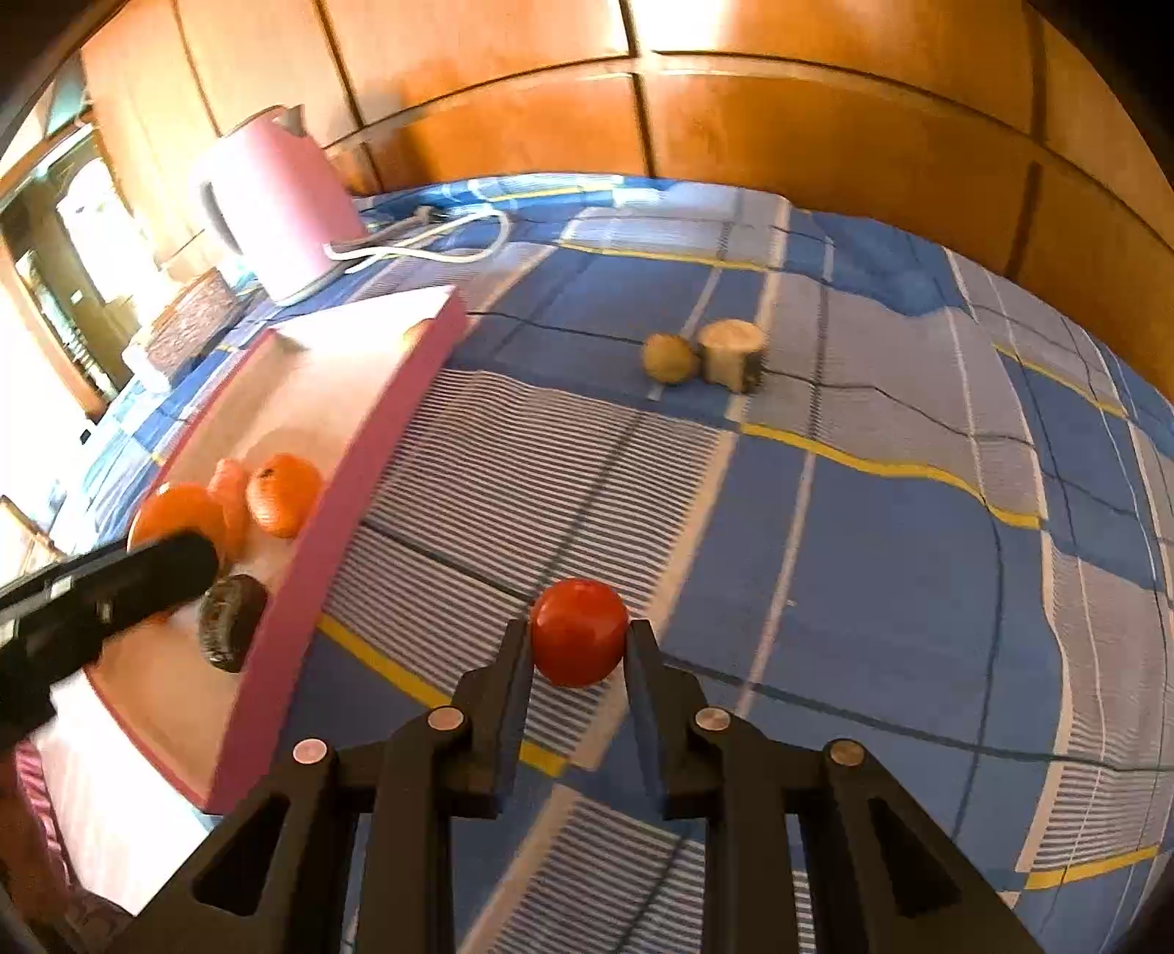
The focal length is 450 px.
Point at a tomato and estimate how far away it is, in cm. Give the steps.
Position in the image: (577, 617)
Opposite edges: (579, 579), (579, 686)
Apparent size = 686 − 579 = 107 px
Real size ≈ 3.0 cm
Distance from the camera = focal length × real size ÷ apparent size = 450 × 3.0 ÷ 107 = 12.6 cm
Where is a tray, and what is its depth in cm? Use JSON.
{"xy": [332, 385], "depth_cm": 25.7}
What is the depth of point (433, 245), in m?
0.39
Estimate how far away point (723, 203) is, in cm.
30.8
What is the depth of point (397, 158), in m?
0.42
